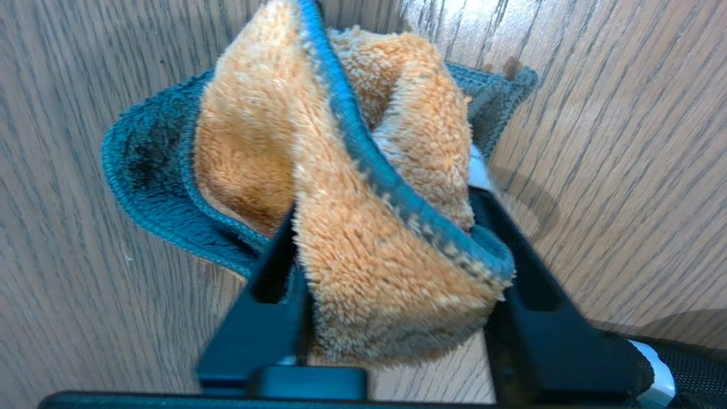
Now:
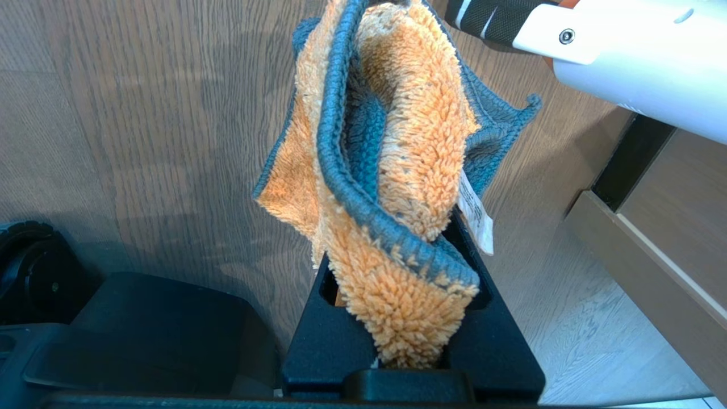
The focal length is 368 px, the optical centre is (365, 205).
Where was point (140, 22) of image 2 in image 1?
[60, 336]
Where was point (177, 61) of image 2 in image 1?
[119, 371]
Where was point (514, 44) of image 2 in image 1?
out of view
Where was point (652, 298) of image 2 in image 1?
out of view
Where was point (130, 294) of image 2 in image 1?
out of view
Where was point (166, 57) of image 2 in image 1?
[103, 366]
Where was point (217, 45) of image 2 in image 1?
[173, 362]
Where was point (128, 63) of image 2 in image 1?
[52, 369]
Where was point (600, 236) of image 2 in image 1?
out of view
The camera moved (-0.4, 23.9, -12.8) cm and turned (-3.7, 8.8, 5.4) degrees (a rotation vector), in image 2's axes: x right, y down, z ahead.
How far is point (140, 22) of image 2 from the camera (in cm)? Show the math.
Match in image 1: (60, 336)
Lens distortion: small
With the camera's turn undone = (60, 336) rotated by (3.7, -8.8, -5.4) degrees = (-25, 362)
Shift in y = 362 - 22 = 340 px
Pixels from centre = 362 - 205 = 157 px
Depth = (focal length × move down - pixels from centre × move ahead) / shift = (368 × 23.9 - 157 × (-12.8)) / 340 = (8795.2 - (-2009.6)) / 340 = 10804.8 / 340 = 31.8 cm
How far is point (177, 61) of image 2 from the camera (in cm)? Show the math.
Match in image 1: (119, 371)
Lens distortion: small
With the camera's turn undone = (119, 371) rotated by (3.7, -8.8, -5.4) degrees = (55, 388)
Shift in y = 388 - 61 = 327 px
Pixels from centre = 388 - 205 = 183 px
Depth = (focal length × move down - pixels from centre × move ahead) / shift = (368 × 23.9 - 183 × (-12.8)) / 327 = (8795.2 - (-2342.4)) / 327 = 11137.6 / 327 = 34.1 cm
